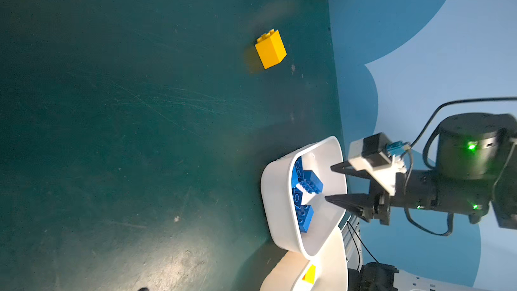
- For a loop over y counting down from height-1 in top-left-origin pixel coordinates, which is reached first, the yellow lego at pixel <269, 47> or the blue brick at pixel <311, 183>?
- The blue brick
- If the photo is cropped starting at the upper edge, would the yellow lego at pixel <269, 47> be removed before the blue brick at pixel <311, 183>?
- Yes
